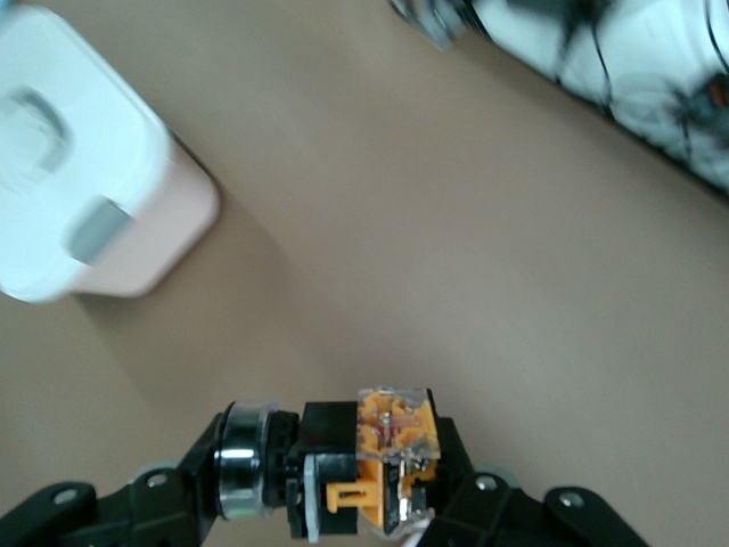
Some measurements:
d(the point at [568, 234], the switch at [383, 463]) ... 41.3 cm
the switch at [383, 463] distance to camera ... 11.8 cm
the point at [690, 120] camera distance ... 38.5 cm
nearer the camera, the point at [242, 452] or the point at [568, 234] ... the point at [242, 452]
